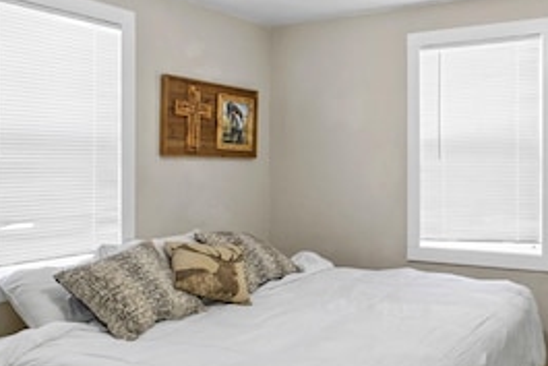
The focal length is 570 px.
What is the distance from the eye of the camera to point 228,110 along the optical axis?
4.22m

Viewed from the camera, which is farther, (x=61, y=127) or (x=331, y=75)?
(x=331, y=75)

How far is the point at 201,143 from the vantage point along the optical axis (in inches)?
159

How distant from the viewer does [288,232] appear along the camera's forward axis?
4528 millimetres

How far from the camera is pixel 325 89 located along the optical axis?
169 inches

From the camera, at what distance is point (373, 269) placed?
13.3 feet

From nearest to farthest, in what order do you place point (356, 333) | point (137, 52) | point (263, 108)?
point (356, 333) < point (137, 52) < point (263, 108)

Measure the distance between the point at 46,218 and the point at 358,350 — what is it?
187 centimetres

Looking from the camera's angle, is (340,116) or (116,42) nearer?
(116,42)

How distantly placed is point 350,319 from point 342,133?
1.88 metres

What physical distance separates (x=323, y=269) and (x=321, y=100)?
1.30 metres

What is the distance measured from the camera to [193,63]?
401 centimetres

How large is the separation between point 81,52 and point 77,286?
1.34 m

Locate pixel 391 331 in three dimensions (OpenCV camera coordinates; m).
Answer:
(0.51, 0.63, 2.40)

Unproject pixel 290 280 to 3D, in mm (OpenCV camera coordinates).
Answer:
(129, 587, 3533)

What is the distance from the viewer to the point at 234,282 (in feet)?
10.0

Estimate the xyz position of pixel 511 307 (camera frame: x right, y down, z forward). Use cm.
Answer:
(122, 64, 277)

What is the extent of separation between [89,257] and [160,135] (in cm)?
86

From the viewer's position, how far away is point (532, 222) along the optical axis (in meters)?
3.40

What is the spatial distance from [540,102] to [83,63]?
268 cm

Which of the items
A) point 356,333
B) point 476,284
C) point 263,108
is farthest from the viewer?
point 263,108

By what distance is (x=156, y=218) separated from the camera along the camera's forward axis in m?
3.79

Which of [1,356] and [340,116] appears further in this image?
[340,116]
